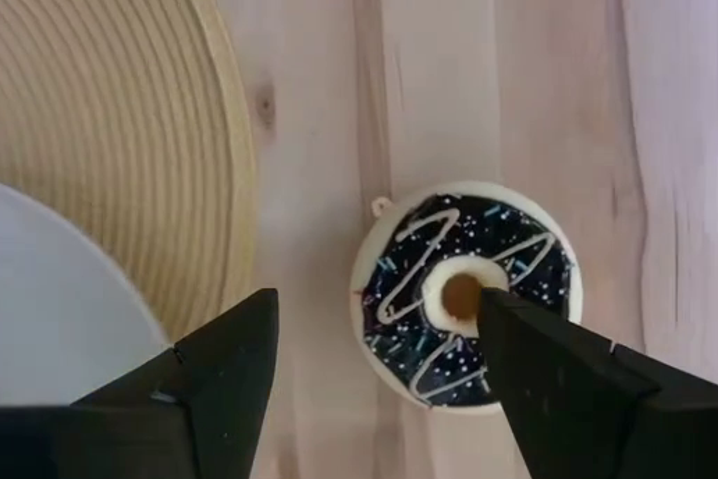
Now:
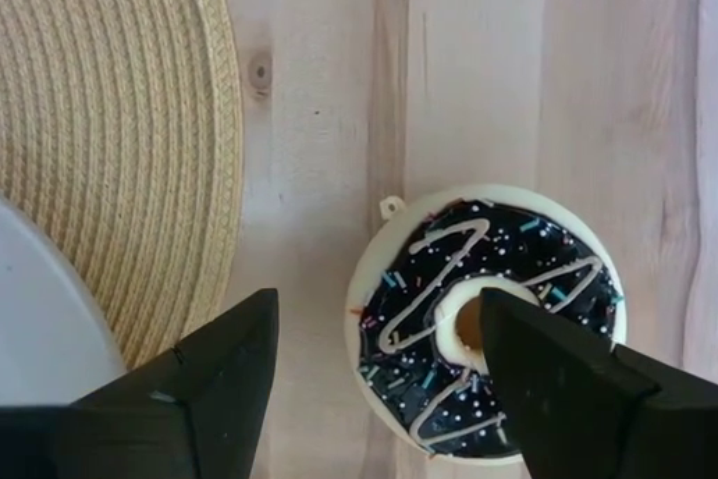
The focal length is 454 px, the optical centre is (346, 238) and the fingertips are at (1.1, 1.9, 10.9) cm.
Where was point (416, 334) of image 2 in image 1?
[407, 306]
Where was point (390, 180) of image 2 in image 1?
[379, 184]
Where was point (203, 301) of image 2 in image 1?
[232, 295]
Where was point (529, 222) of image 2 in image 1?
[491, 208]
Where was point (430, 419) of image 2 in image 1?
[425, 376]
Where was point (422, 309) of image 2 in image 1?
[411, 286]
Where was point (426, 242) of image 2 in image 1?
[409, 231]
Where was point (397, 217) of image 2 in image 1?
[386, 214]
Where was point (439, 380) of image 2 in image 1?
[429, 343]
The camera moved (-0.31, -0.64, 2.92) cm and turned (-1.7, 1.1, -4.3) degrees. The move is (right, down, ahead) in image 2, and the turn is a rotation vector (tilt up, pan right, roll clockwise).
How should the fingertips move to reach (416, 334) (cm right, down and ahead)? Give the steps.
Same point in image 1: (407, 306)
Lens distortion: small
With the camera's turn undone = (407, 306) rotated by (1.7, -1.1, 4.3) degrees = (393, 296)
Disparity in y = 296 - 334 = -38 px
Pixels from centre = 296 - 238 = 58 px
Depth = (focal length × move down - pixels from centre × move ahead) / disparity = (454 × (-0.64) - 58 × 2.92) / (-38) = (-290.56 - 169.36) / (-38) = -459.92 / (-38) = 12.1 cm
Right of the camera = (x - centre x) × depth / focal length = (416 - 346) × 12.1 / 454 = 1.9 cm
Down from the camera = (y - centre y) × depth / focal length = (334 - 238) × 12.1 / 454 = 2.6 cm
From the fingertips = (right, down, depth) - fingertips = (1.9, 2.6, 12.1) - (1.1, 1.9, 10.9) = (0.8, 0.7, 1.2) cm
Is that point where the fingertips would close? maybe
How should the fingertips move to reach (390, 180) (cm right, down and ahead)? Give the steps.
Same point in image 1: (379, 184)
Lens distortion: small
With the camera's turn undone = (379, 184) rotated by (1.7, -1.1, 4.3) degrees = (375, 173)
Disparity in x = 375 - 390 = -15 px
Pixels from centre = 375 - 346 = 29 px
Depth = (focal length × move right - pixels from centre × move ahead) / disparity = (454 × (-0.31) - 29 × 2.92) / (-15) = (-140.74 - 84.68) / (-15) = -225.42 / (-15) = 15.0 cm
Right of the camera = (x - centre x) × depth / focal length = (390 - 346) × 15.0 / 454 = 1.5 cm
Down from the camera = (y - centre y) × depth / focal length = (180 - 238) × 15.0 / 454 = -1.9 cm
From the fingertips = (right, down, depth) - fingertips = (1.5, -1.9, 15.0) - (1.1, 1.9, 10.9) = (0.4, -3.8, 4.1) cm
Is that point where the fingertips would close? no
